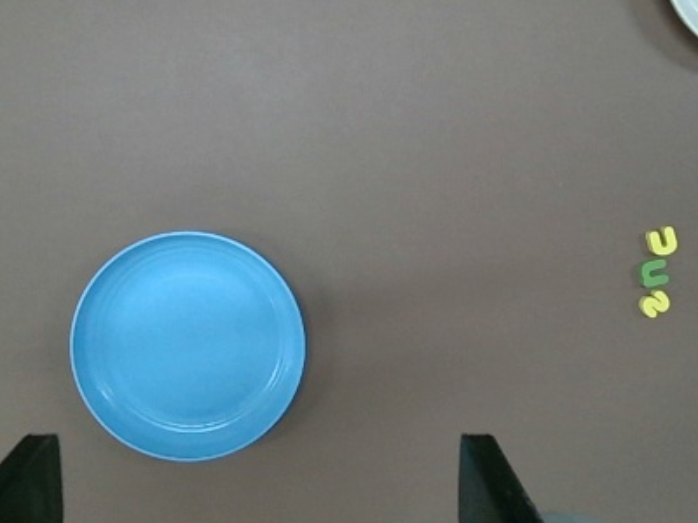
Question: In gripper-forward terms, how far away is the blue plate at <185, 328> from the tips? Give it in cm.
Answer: 41.9

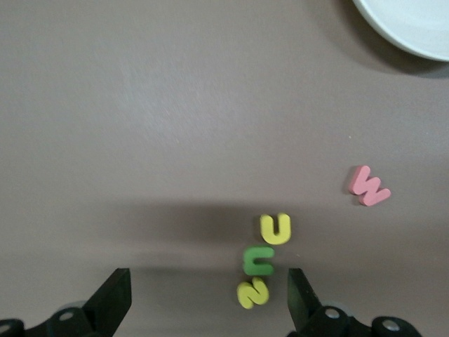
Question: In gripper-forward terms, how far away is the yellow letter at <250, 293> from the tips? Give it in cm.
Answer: 5.4

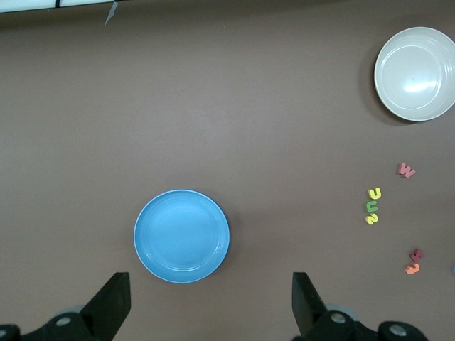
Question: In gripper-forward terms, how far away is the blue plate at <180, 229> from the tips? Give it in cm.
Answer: 41.9

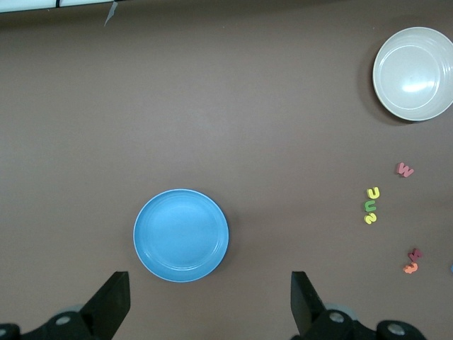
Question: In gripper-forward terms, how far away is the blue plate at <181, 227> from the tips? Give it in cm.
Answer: 42.0

